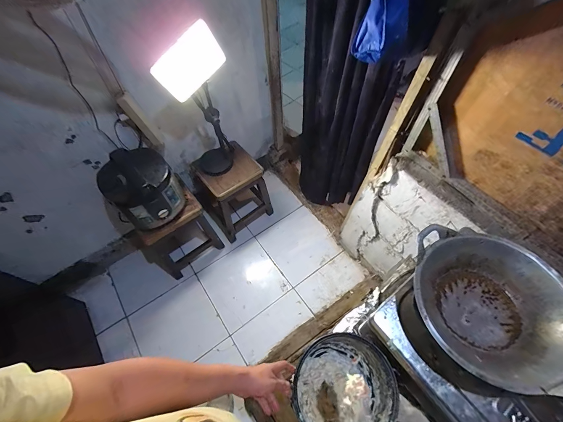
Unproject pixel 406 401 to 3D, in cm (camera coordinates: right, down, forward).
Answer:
(31.4, 47.9, 66.6)

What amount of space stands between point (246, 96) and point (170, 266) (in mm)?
1082

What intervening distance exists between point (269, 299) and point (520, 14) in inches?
55.13

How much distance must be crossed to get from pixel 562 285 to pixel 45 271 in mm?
2027

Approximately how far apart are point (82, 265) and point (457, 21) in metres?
1.980

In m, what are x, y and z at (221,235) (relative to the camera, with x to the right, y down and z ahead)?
(-0.370, 0.152, 1.634)

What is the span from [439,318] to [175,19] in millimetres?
1460

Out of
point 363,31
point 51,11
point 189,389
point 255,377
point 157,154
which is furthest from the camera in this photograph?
point 157,154

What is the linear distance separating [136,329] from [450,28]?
6.047 feet

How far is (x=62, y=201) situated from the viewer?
1.227 metres

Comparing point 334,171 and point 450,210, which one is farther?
point 334,171

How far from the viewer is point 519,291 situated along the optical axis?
607 mm

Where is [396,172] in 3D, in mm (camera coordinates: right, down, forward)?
(418, -138, 964)

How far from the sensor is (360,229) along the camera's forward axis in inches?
54.44

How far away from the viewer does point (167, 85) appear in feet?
3.464

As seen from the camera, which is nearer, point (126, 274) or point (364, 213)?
point (364, 213)

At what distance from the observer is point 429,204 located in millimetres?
926

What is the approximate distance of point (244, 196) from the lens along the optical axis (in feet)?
5.907

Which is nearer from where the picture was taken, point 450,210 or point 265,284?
point 450,210

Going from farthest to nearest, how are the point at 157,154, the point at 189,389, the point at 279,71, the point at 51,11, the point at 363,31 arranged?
the point at 279,71, the point at 157,154, the point at 51,11, the point at 363,31, the point at 189,389

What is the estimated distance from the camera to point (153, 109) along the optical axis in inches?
48.66

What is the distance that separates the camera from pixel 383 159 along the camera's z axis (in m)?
1.019

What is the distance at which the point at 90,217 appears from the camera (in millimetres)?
1324
